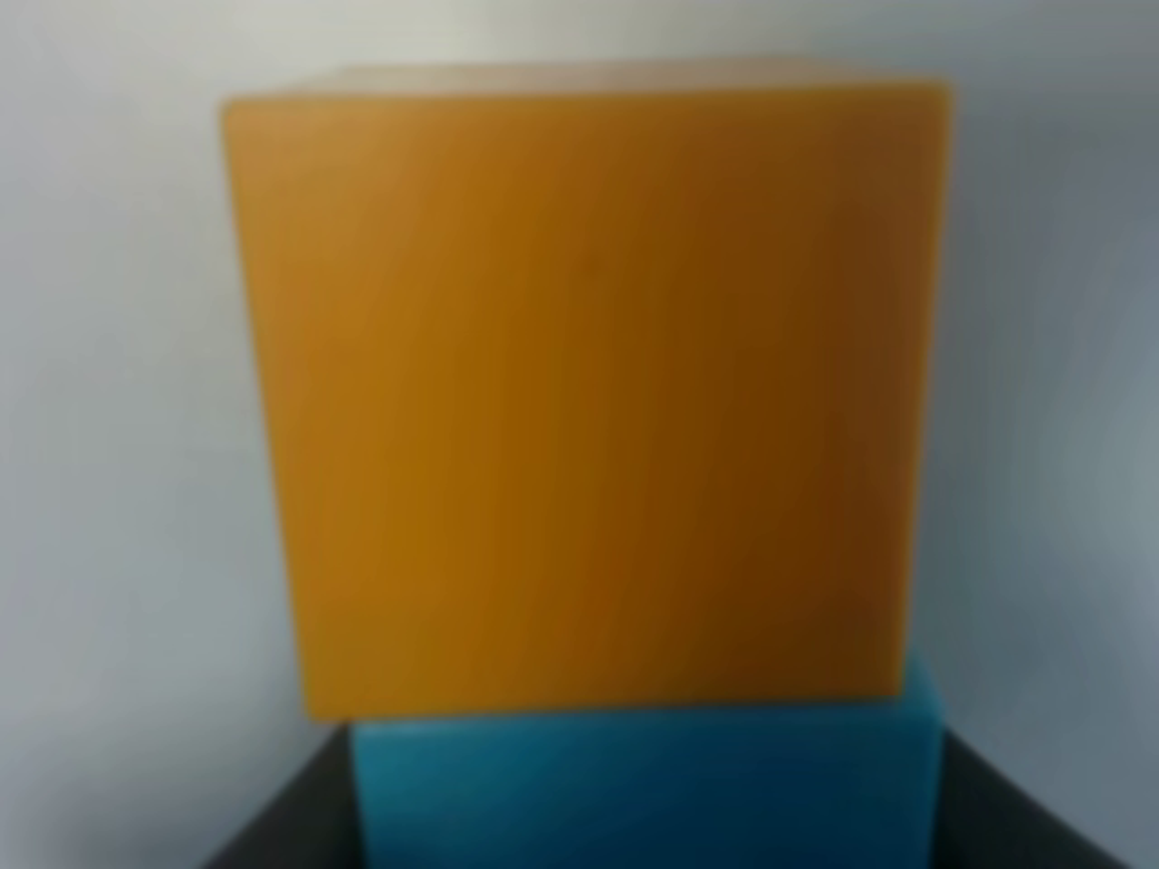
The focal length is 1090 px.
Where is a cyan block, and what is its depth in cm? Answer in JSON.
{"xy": [643, 788], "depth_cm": 8.5}
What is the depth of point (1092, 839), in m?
0.10
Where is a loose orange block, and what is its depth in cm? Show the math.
Location: (582, 401)
Edges: (265, 401), (925, 373)
Apparent span = √((925 - 265)² + (401 - 373)²) = 661 px
Actual span ≈ 4.4 cm
Distance = focal length × actual span / apparent span = 1090 × 4.4 / 661 = 7.3 cm
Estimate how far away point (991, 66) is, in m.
0.10
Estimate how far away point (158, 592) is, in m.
0.11
